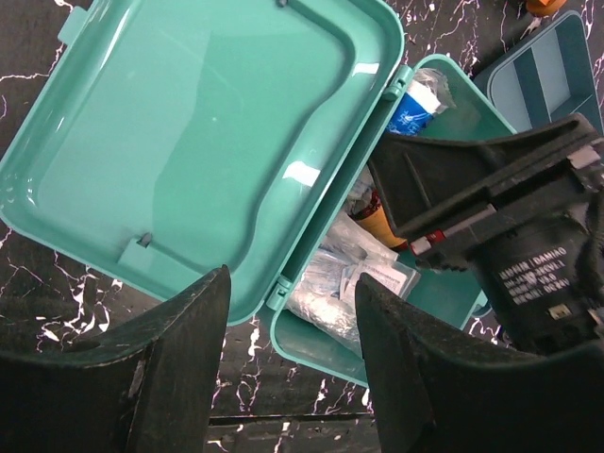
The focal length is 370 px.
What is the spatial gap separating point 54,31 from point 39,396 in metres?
0.287

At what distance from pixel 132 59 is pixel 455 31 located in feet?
1.054

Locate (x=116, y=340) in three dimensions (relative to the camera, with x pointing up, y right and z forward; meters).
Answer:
(-0.023, -0.037, 0.076)

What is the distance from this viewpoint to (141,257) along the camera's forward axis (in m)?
0.218

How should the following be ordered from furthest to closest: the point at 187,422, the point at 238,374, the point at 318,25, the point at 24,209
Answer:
1. the point at 238,374
2. the point at 318,25
3. the point at 24,209
4. the point at 187,422

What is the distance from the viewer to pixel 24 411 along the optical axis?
43 mm

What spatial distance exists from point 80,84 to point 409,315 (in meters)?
0.216

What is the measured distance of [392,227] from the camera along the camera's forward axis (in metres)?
0.207

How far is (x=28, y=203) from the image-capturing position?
204mm

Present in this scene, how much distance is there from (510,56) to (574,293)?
312 millimetres

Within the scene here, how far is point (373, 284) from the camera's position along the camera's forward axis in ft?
0.400

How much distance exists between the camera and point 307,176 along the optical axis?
0.231m

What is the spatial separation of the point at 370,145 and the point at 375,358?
142 millimetres

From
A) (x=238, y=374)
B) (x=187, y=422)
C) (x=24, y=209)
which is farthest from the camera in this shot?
(x=238, y=374)

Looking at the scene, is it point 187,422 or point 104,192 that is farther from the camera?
point 104,192

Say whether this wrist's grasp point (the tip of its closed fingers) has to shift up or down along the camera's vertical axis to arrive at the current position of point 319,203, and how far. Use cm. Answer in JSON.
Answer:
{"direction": "up", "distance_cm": 3.5}

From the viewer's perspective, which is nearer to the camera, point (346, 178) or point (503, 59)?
point (346, 178)

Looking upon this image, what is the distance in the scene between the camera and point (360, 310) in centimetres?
13.2

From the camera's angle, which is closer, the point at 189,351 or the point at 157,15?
the point at 189,351

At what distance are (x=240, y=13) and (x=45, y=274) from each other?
0.234 m

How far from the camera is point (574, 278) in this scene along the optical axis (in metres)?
0.163

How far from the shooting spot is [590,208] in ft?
0.561

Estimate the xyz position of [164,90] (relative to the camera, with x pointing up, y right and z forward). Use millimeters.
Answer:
(83, -79, 221)

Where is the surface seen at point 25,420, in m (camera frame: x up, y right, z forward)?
(-0.023, -0.032, 0.043)

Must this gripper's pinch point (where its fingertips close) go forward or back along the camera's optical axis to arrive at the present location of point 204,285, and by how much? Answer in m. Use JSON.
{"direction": "back", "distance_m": 0.030}

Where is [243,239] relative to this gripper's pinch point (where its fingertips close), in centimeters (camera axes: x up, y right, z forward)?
(1.2, -3.0, 8.3)

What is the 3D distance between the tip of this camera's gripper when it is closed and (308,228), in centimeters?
8.2
